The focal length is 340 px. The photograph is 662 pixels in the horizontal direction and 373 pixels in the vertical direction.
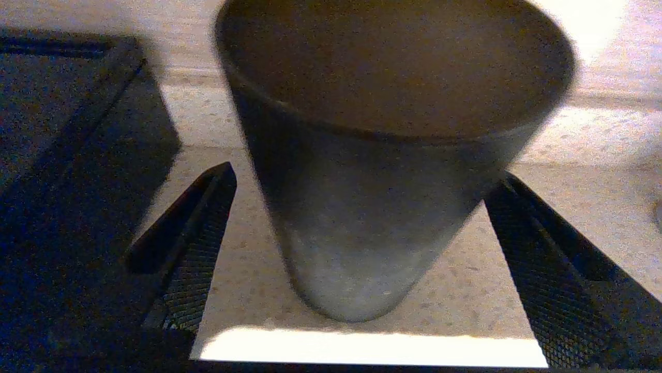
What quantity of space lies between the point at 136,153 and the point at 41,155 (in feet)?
0.169

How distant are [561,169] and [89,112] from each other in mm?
262

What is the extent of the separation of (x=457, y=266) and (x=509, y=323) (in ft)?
0.114

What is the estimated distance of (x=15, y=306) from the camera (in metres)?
0.100

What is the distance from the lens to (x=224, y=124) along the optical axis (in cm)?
21.2

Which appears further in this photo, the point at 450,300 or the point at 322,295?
the point at 450,300

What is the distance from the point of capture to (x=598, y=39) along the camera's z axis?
0.593 ft

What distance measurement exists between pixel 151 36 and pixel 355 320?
0.599ft

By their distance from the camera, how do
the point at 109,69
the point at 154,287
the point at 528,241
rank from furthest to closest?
the point at 109,69 > the point at 528,241 > the point at 154,287

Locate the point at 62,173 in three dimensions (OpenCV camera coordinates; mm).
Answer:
(-97, -7, 120)

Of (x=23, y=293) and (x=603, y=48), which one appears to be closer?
(x=23, y=293)

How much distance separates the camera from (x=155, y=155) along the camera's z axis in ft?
0.600

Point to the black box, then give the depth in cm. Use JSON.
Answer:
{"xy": [57, 109], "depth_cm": 13.0}

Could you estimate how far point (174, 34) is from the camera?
7.23 inches

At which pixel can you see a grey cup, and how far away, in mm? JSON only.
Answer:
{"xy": [373, 206], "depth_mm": 69}

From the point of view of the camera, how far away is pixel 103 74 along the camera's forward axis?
0.481 ft

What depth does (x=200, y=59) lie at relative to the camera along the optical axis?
194mm

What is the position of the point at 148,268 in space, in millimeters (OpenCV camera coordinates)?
(-40, 17, 73)

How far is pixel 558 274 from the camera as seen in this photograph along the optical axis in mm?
76
